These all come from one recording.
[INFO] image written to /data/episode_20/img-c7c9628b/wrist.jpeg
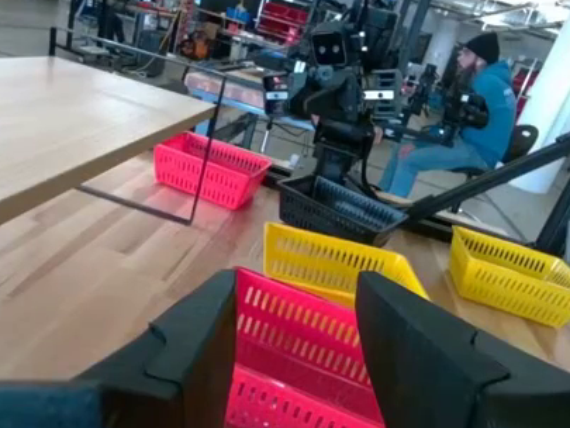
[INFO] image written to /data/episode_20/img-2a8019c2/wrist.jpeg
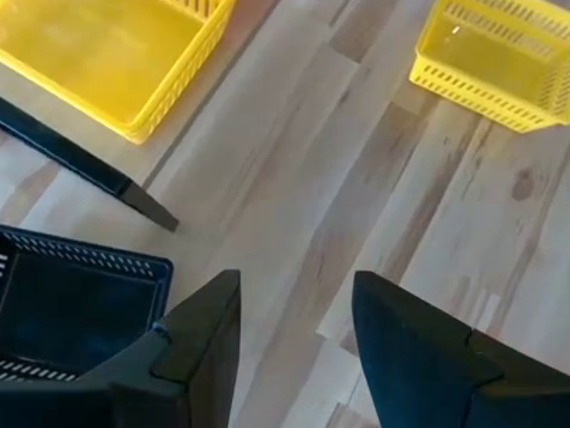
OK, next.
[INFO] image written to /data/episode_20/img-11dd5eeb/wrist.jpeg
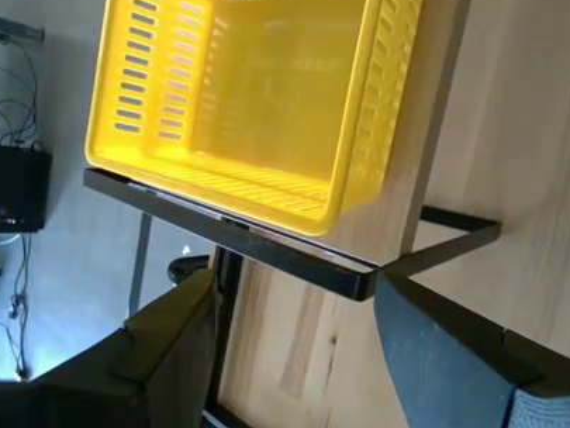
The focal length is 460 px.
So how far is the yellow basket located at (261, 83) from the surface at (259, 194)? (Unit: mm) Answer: 77 mm
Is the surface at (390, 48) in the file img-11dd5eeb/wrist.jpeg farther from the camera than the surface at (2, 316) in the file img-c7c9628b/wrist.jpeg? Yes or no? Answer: no
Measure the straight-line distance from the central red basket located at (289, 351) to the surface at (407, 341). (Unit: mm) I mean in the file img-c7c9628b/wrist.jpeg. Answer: 311 mm
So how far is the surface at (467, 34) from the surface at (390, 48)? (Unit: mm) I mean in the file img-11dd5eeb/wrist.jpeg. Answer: 191 mm
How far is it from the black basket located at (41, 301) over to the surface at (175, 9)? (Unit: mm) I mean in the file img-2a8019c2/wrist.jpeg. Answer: 294 mm
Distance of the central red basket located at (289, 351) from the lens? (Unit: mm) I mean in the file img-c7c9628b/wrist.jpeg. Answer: 376 mm
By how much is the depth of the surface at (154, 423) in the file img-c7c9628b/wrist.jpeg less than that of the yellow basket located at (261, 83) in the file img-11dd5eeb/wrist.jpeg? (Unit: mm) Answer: 189 mm
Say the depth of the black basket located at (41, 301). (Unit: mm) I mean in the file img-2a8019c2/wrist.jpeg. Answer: 370 mm
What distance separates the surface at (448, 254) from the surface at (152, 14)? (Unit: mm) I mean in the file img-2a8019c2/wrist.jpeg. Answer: 358 mm
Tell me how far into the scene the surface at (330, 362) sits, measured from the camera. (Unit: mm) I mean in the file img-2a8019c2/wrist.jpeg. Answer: 393 mm
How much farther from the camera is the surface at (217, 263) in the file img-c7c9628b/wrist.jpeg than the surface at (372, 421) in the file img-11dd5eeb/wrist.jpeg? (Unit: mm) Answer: 127 mm
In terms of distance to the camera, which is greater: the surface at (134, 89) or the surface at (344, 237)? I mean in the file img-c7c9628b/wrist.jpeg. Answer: the surface at (344, 237)
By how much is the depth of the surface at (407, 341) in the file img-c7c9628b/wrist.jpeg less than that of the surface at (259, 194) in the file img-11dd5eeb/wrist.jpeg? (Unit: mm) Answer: 105 mm
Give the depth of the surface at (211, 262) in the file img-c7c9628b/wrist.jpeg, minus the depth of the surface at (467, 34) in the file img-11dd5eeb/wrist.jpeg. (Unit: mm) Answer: 166 mm
